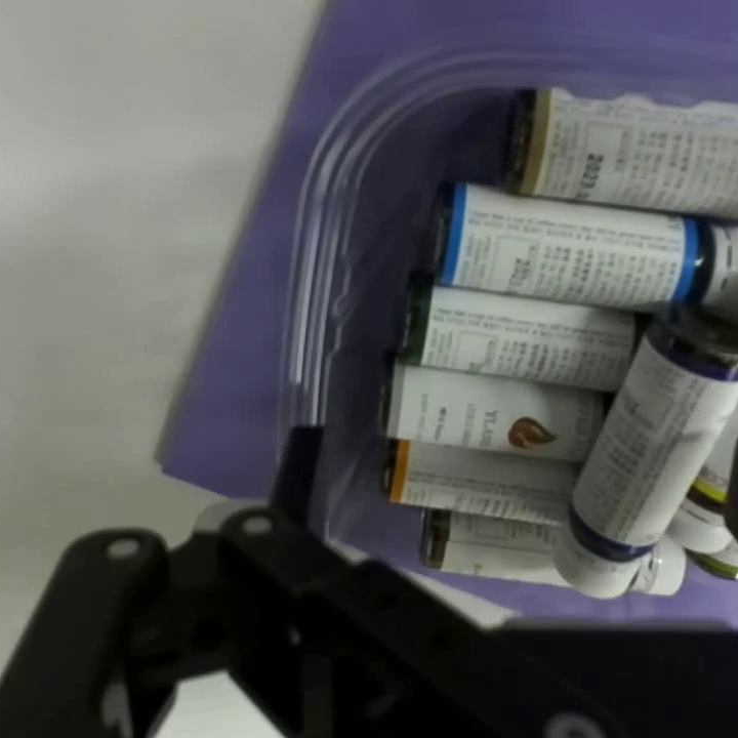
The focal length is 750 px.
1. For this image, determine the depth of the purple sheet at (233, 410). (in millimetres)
236 mm
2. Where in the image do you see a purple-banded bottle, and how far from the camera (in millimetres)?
(658, 442), 168 mm
